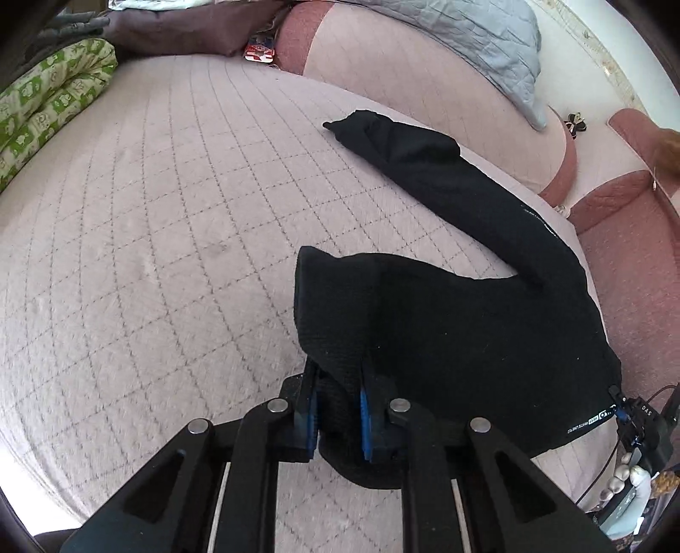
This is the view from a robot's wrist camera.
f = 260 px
Question: Is the point at 411,220 at a shallower depth than the quilted sofa seat near 149,234? Reply YES or NO.
Answer: NO

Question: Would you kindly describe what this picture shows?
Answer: A black gripper is pinching a dark piece of clothing spread on a pale pink quilted sofa, with cushions and folded fabrics around the edges and another gripper partly visible at the right.

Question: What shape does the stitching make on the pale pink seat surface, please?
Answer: Diamond shapes

Question: Please report the distance between the lens and the point at 446,385.
Answer: 0.161 metres

Question: Is the point at 438,377 less than 0.07 metres out from the lens? Reply YES or NO.
Answer: NO

Question: Please tell me the depth of the point at 434,145 as seen from the camera.
Answer: 0.292 metres

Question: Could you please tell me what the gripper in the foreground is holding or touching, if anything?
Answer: The gripper is grasping part of a black piece of fabric that looks like a garment.

